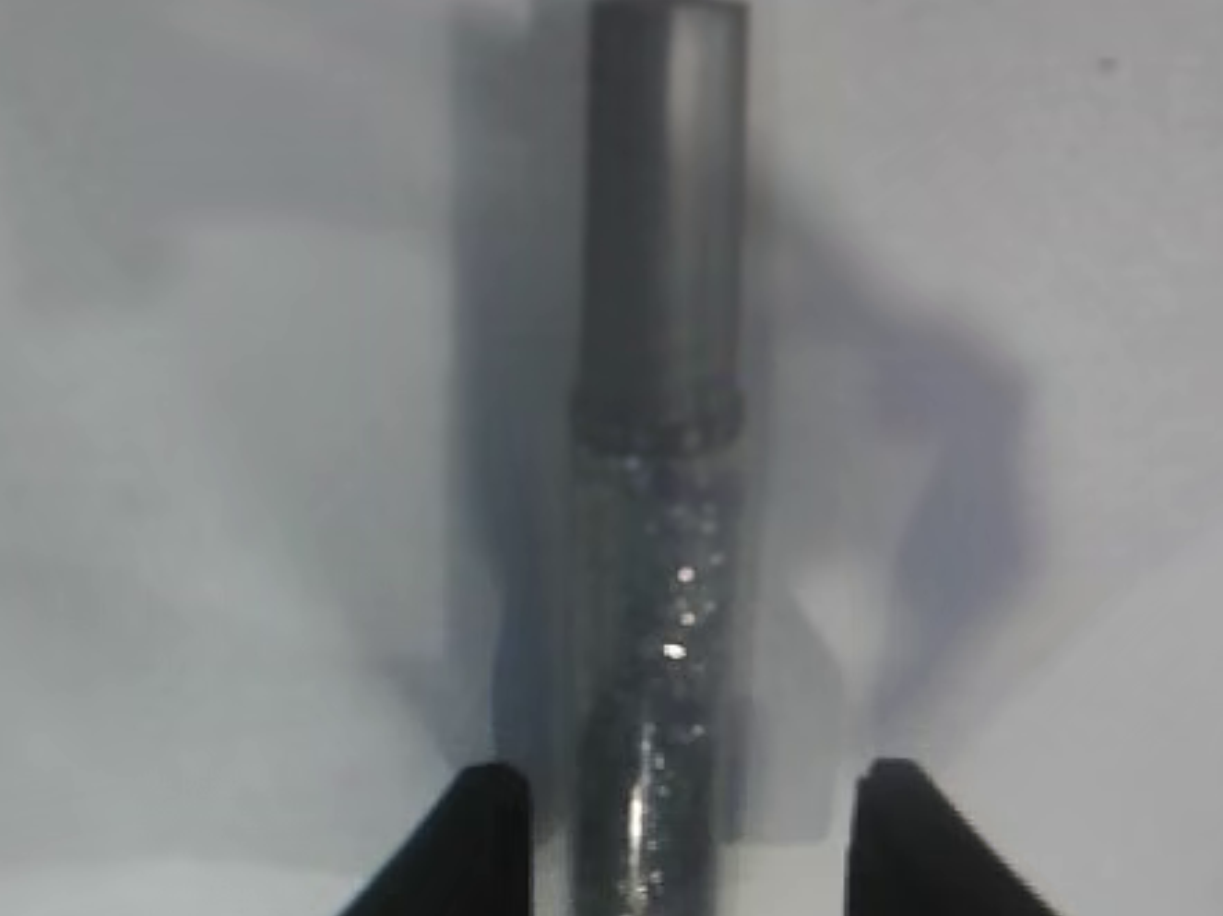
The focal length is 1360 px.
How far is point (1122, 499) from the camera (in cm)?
12.2
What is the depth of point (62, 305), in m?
0.106
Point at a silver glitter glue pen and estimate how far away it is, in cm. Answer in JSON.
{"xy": [659, 405], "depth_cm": 10.5}
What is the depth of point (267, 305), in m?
0.108
